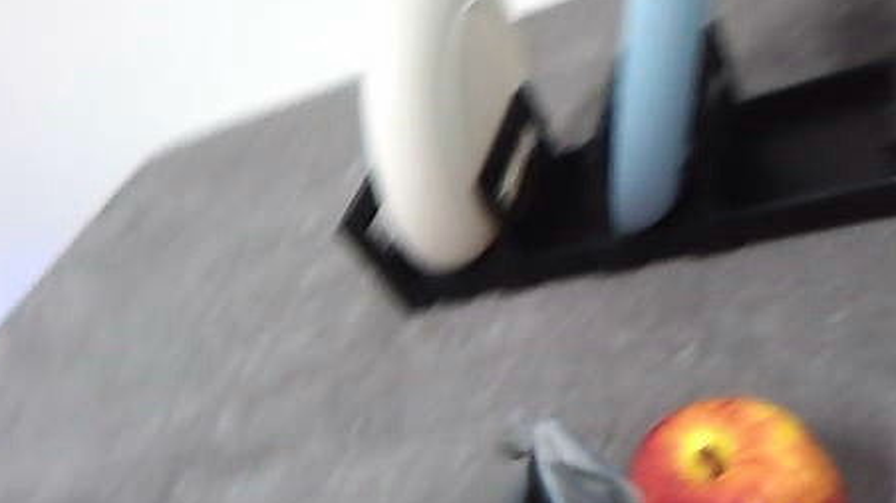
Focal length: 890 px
Q1. How do I reposition the tool tip sideways and up or down so it's aimed at the apple? A rough figure will do.
A1. 66 mm to the right, then 99 mm down

Q2. Would the apple remain out ahead of the end effector after it moves 300 mm forward? (yes/no)
A2. no

